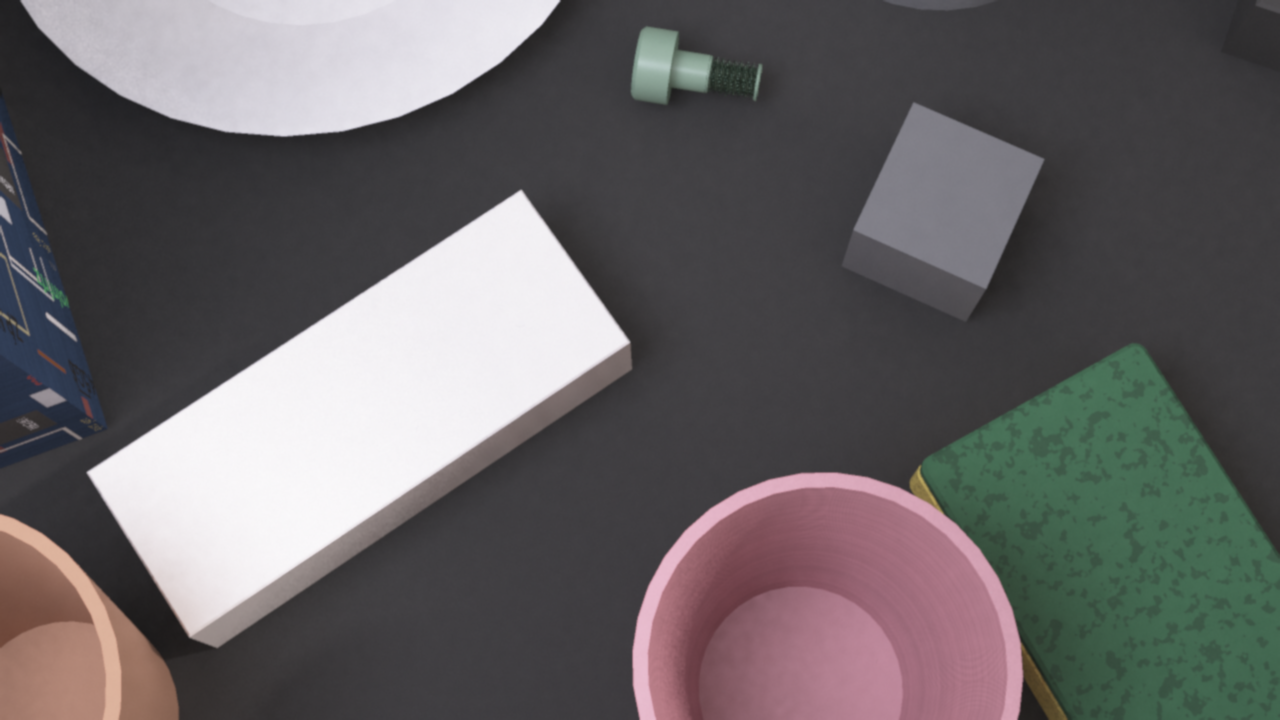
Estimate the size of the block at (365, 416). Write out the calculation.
Actual size ≈ 12.3 cm
Edges: (144, 564), (580, 274)
Apparent size = √((580 - 144)² + (564 - 274)²) = 524 px
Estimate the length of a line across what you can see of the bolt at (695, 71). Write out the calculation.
Actual size ≈ 3.3 cm
Edges: (634, 61), (759, 82)
Apparent size = √((759 - 634)² + (82 - 61)²) = 127 px
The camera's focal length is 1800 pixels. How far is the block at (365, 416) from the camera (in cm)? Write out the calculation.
Depth = focal length × actual size / apparent size = 1800 × 12.3 / 524 = 42.3 cm
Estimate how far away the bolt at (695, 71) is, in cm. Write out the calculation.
Depth = focal length × actual size / apparent size = 1800 × 3.3 / 127 = 46.8 cm
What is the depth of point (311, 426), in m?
0.42
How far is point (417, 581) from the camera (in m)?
0.44
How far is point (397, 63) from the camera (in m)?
0.46
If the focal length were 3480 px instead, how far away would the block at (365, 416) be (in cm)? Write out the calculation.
Depth = focal length × actual size / apparent size = 3480 × 12.3 / 524 = 81.7 cm
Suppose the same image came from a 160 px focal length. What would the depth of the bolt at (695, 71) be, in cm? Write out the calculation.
Depth = focal length × actual size / apparent size = 160 × 3.3 / 127 = 4.2 cm
